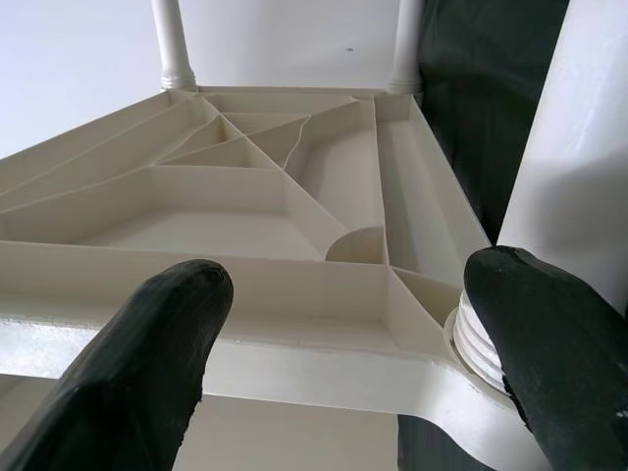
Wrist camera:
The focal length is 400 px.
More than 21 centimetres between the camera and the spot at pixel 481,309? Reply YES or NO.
NO
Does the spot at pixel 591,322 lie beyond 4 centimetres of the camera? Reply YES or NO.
YES
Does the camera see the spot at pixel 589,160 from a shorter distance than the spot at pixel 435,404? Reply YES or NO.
YES
